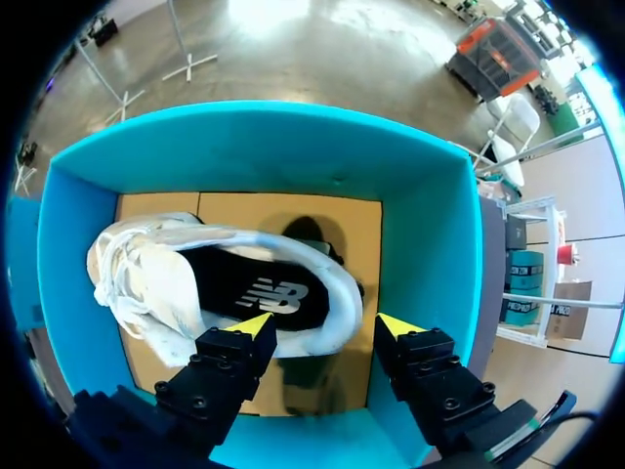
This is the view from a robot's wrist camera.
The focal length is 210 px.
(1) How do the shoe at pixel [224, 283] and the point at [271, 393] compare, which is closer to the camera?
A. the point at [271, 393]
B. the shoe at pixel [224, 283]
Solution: B
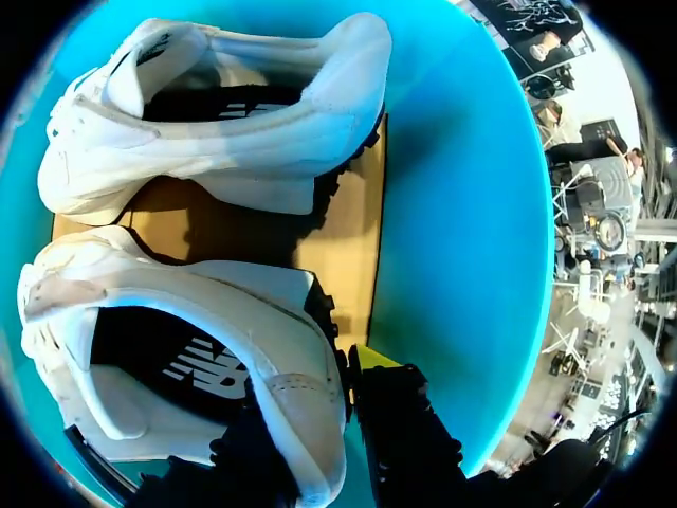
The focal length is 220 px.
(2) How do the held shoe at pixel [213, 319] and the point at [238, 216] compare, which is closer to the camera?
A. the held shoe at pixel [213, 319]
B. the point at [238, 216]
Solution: A
